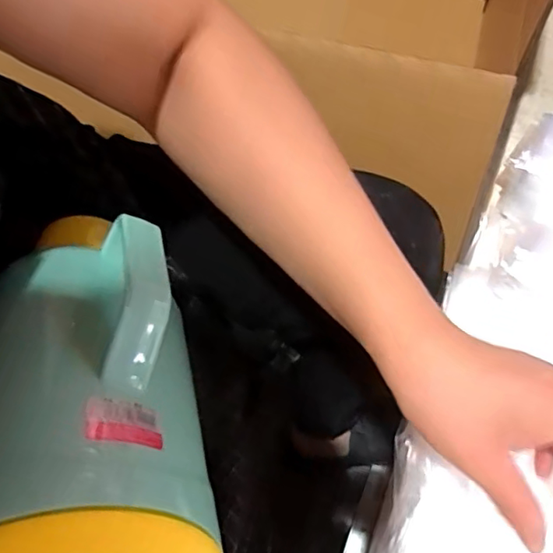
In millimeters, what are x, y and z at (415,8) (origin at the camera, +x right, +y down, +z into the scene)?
(234, -431, 942)

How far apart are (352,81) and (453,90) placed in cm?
8.5

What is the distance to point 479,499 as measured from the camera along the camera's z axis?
0.36m

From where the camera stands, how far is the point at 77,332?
0.32 metres

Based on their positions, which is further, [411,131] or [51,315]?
[411,131]

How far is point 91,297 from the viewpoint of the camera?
1.098ft

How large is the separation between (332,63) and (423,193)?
0.13 meters

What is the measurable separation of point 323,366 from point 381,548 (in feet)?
0.93

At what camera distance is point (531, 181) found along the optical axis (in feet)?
1.41

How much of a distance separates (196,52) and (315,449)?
1.855 feet

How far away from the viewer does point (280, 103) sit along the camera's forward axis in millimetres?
316

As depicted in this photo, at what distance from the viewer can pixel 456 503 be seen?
36.2 centimetres

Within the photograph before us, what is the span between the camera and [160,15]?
0.29 m

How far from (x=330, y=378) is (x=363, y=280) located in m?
0.36

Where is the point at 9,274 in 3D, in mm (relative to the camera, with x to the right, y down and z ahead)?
(-147, 1, 350)

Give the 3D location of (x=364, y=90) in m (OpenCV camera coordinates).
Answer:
(0.078, -0.154, 0.491)

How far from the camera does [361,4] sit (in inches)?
38.38

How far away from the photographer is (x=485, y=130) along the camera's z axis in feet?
1.52

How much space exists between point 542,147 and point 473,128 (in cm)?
6.0
